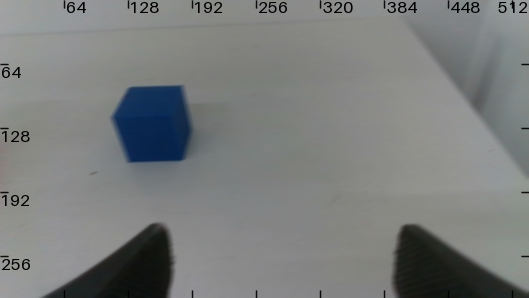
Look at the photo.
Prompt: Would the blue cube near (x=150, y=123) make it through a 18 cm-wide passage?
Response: yes

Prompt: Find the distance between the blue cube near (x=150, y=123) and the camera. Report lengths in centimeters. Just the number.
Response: 32.1

